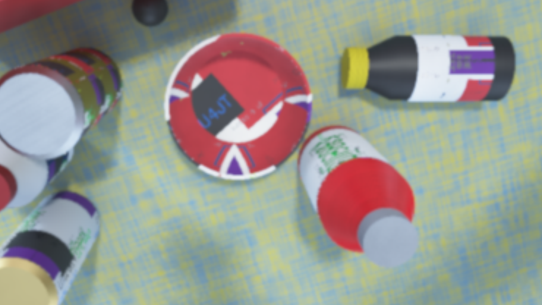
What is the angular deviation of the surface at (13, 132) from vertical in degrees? around 90 deg
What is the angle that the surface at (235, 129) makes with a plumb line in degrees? around 90 deg
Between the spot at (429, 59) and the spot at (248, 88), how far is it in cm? around 13 centimeters
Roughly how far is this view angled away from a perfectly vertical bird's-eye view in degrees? around 16 deg
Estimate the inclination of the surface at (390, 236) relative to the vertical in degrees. around 90 deg
